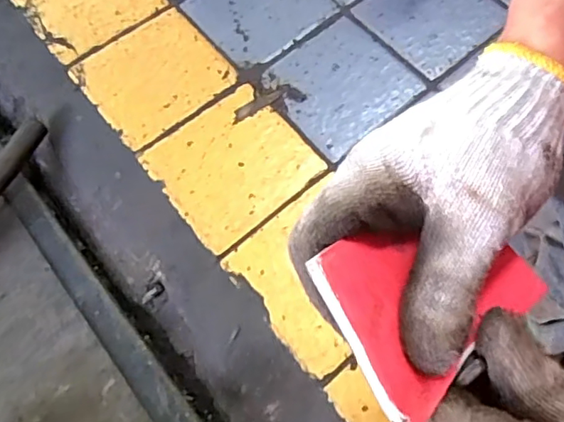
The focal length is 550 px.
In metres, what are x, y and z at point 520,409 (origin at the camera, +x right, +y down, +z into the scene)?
(0.094, 0.077, 0.217)

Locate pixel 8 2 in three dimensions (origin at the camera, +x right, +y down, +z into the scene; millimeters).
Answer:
(-348, -272, 728)

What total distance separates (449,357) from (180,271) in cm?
39.0

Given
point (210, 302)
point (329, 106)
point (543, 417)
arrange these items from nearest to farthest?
point (543, 417)
point (210, 302)
point (329, 106)

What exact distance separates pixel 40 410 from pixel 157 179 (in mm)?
233

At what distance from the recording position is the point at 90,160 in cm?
63.7

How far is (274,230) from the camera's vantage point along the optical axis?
22.18 inches

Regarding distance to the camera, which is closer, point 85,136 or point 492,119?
point 492,119

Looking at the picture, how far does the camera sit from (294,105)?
0.618 metres

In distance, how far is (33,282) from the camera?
60.2 cm

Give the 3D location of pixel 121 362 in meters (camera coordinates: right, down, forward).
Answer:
(-0.148, 0.139, 0.570)

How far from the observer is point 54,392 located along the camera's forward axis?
1.845 feet

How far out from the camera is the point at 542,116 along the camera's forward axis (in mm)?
221

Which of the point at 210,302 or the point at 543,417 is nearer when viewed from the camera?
the point at 543,417

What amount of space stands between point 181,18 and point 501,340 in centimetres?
58.9

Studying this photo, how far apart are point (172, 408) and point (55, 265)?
0.193 metres

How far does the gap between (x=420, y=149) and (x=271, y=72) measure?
44.4cm

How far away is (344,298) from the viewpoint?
21.2cm

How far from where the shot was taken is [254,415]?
526 mm

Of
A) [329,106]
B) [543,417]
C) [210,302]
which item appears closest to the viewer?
[543,417]

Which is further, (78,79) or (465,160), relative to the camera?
(78,79)

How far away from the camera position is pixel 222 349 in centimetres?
54.4

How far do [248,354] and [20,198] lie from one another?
0.314 meters
